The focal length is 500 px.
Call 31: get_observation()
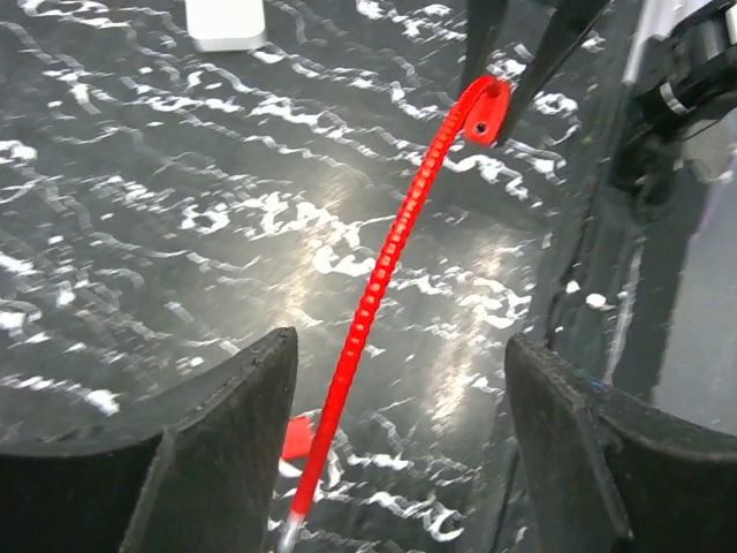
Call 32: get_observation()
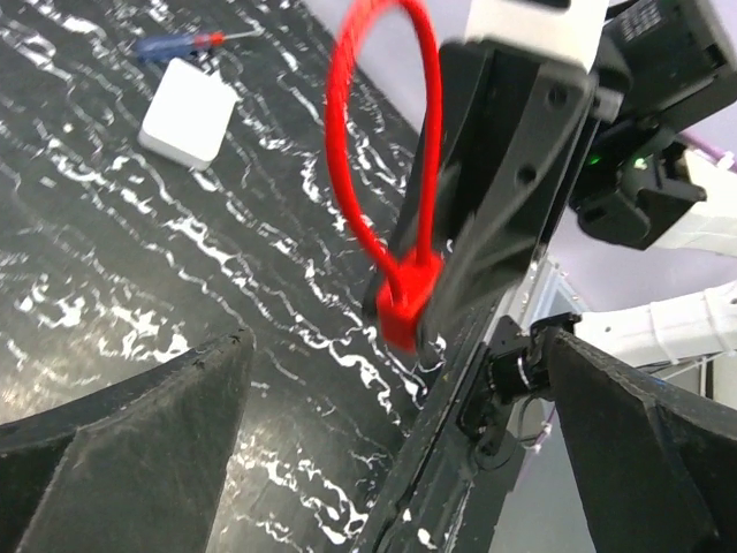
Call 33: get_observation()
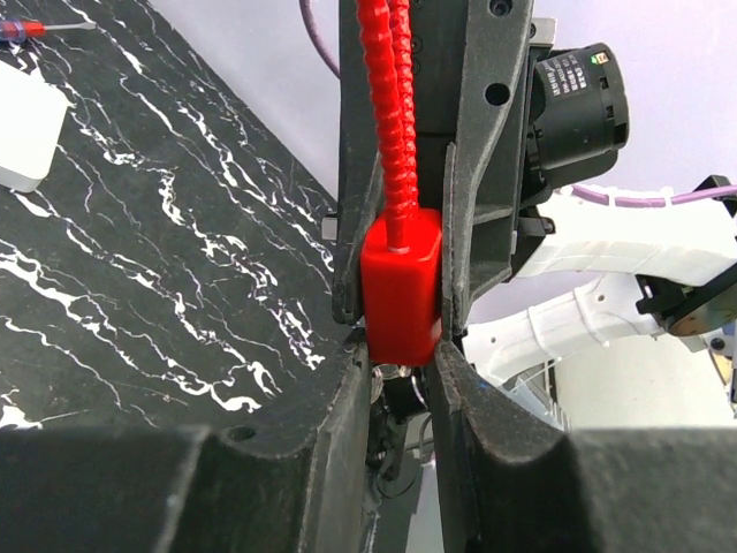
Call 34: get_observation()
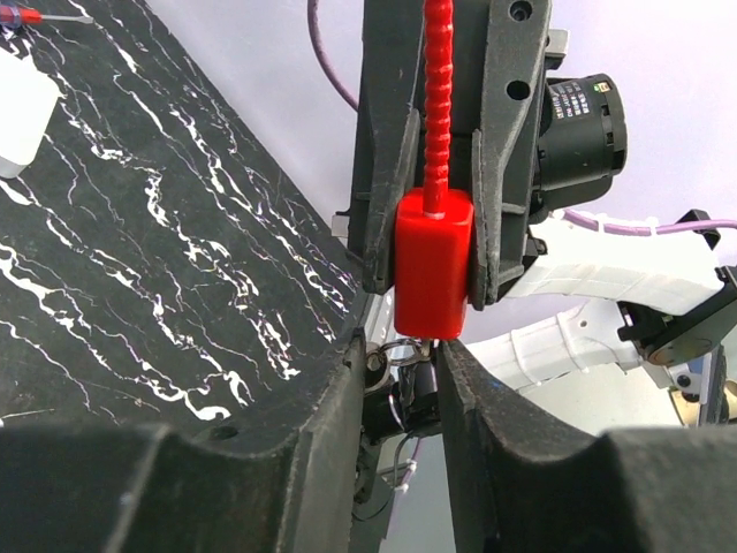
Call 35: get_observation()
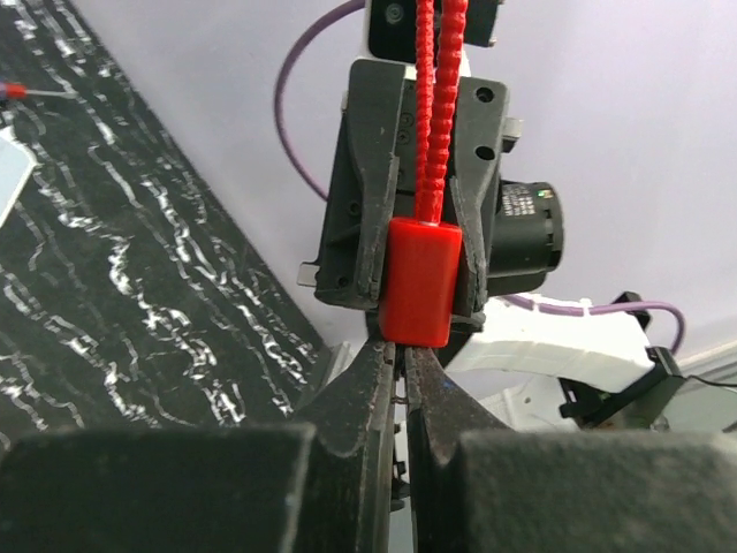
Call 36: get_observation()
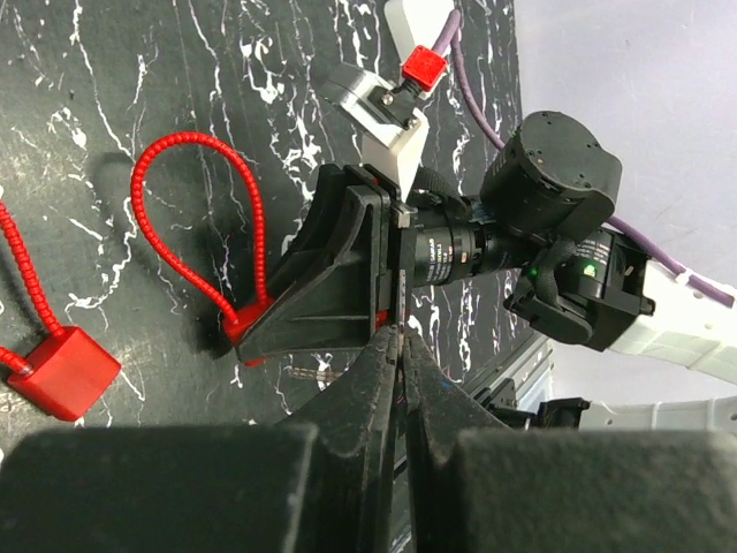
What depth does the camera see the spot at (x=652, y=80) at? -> 0.680 m.
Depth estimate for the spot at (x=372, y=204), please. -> Looks like 0.265 m.
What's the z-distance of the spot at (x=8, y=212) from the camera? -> 0.220 m, roughly.
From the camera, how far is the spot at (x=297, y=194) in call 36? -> I'd say 0.374 m.
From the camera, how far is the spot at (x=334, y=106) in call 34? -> Estimated at 0.707 m.
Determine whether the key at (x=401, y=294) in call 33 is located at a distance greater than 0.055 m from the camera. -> yep
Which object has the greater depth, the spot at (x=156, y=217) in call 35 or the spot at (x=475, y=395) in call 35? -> The spot at (x=475, y=395) in call 35 is further away.
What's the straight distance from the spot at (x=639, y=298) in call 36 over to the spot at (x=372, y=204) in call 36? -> ~0.186 m
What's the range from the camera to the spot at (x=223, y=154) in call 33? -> It's 0.622 m away.
